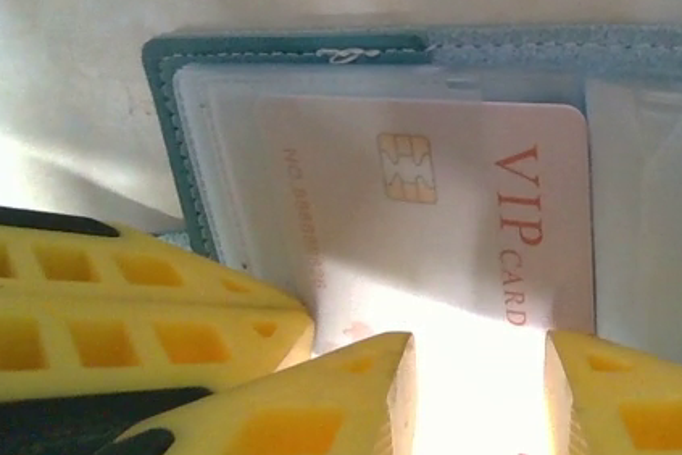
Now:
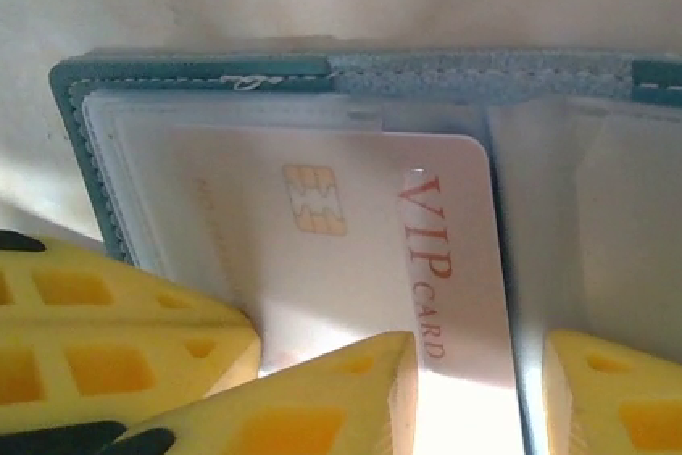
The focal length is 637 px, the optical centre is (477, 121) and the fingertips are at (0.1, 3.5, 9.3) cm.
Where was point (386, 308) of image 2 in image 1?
[470, 276]
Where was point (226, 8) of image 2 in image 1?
out of view
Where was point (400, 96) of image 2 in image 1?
[498, 67]
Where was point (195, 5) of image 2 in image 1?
out of view
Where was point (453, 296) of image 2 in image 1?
[540, 263]
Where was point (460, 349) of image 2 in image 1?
[541, 316]
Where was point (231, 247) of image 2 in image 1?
[318, 215]
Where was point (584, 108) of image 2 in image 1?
[675, 85]
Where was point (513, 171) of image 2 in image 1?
[602, 145]
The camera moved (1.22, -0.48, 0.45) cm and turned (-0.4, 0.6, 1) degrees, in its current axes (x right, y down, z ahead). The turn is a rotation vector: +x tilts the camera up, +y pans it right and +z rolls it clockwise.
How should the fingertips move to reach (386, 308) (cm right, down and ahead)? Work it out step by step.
In image 1: (470, 276)
Lens distortion: small
With the camera's turn undone = (470, 276) rotated by (0.4, -0.6, -1) degrees = (466, 271)
Disparity in x = 466 − 386 = 80 px
Pixels from centre = 466 − 477 = -11 px
Depth = (focal length × move right − pixels from centre × move ahead) ÷ disparity = (637 × 1.22 − (-11) × 0.45) ÷ 80 = (777.14 − (-4.95)) ÷ 80 = 782.09 ÷ 80 = 9.8 cm
Right of the camera = (x − centre x) × depth ÷ focal length = (386 − 477) × 9.8 ÷ 637 = -1.4 cm
Down from the camera = (y − centre y) × depth ÷ focal length = (308 − 121) × 9.8 ÷ 637 = 2.9 cm
Offset = (right, down, depth) − fingertips = (-1.4, 2.9, 9.8) − (0.1, 3.5, 9.3) = (-1.5, -0.6, 0.5) cm
Would closing now pinch that exact spot? maybe
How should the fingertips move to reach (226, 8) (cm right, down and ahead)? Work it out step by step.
In image 1: out of view, so can't triangulate
Depth ≈ 9.5 cm
Right of the camera = (x − centre x) × depth ÷ focal length = (226 − 477) × 9.5 ÷ 637 = -3.7 cm
Down from the camera = (y − centre y) × depth ÷ focal length = (8 − 121) × 9.5 ÷ 637 = -1.7 cm
Offset = (right, down, depth) − fingertips = (-3.7, -1.7, 9.5) − (0.1, 3.5, 9.3) = (-3.8, -5.2, 0.2) cm
Would closing now pinch that exact spot? no
